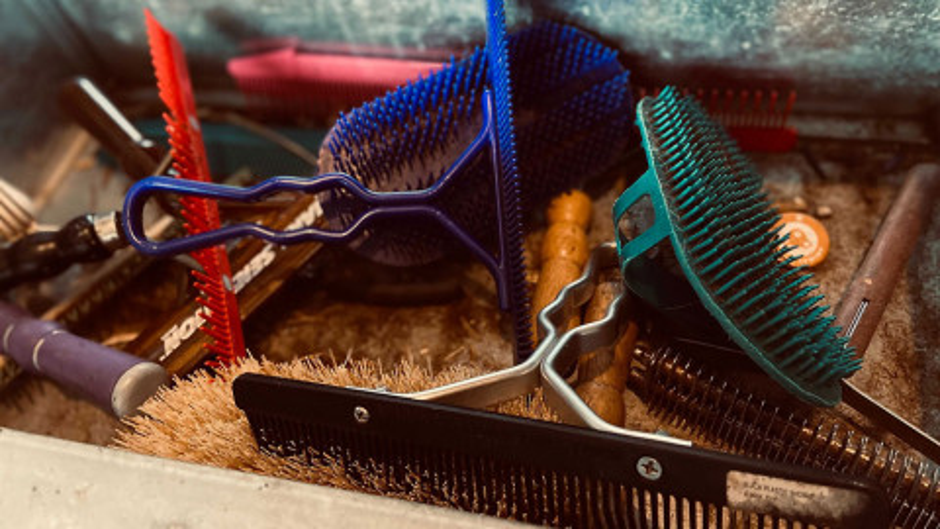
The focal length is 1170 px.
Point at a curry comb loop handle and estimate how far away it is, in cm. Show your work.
Location: (318, 234)
Edges: (122, 218), (498, 206)
Size in the image = √((498 - 122)² + (218 - 206)²) = 376 px
True size ≈ 14.7 cm
Distance from the camera = focal length · true size / size in the image = 1170 · 14.7 / 376 = 45.7 cm
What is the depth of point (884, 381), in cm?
46.5
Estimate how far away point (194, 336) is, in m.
0.487
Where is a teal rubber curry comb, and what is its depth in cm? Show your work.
Location: (727, 253)
Edges: (637, 112), (829, 402)
Size in the image = √((829 - 637)² + (402 - 112)²) = 348 px
True size ≈ 12.2 cm
Distance from the camera = focal length · true size / size in the image = 1170 · 12.2 / 348 = 41.0 cm
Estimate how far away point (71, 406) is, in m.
0.527
